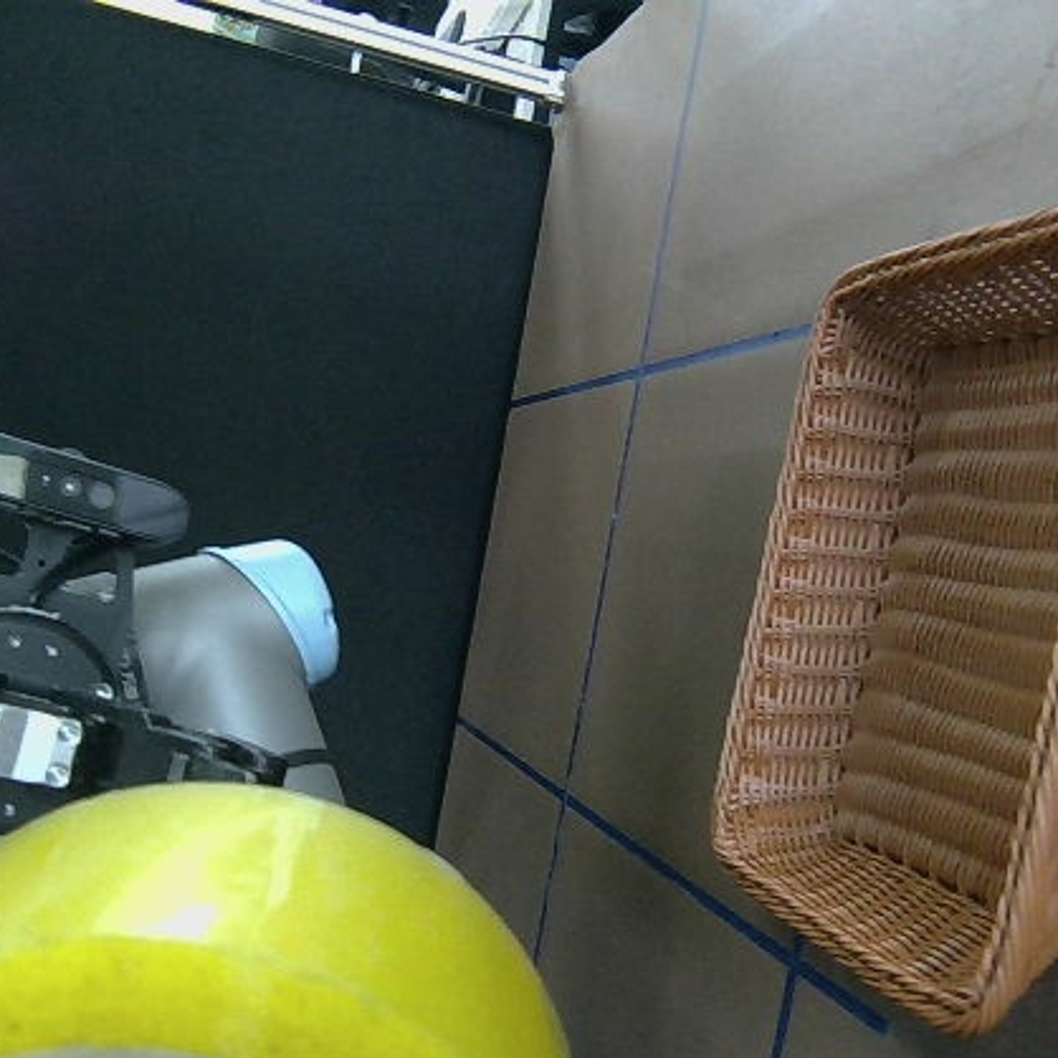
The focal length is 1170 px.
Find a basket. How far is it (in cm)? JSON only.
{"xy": [1001, 403], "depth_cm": 58.9}
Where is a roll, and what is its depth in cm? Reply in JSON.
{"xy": [246, 942], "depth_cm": 11.3}
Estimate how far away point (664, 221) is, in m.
1.071
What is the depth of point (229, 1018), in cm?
10.8
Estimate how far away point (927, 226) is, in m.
0.687
